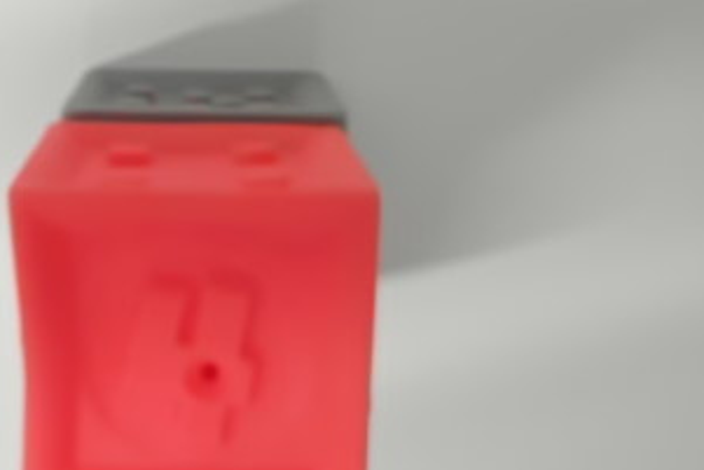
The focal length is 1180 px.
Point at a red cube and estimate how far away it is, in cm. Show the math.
Position in the image: (195, 258)
Edge pixels: (24, 321), (373, 321)
Size in the image = 373 − 24 = 349 px
Physical size ≈ 5.2 cm
Depth = focal length × physical size / size in the image = 1180 × 5.2 / 349 = 17.6 cm
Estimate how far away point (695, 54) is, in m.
0.271
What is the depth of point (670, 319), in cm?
29.0
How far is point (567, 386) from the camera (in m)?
0.295
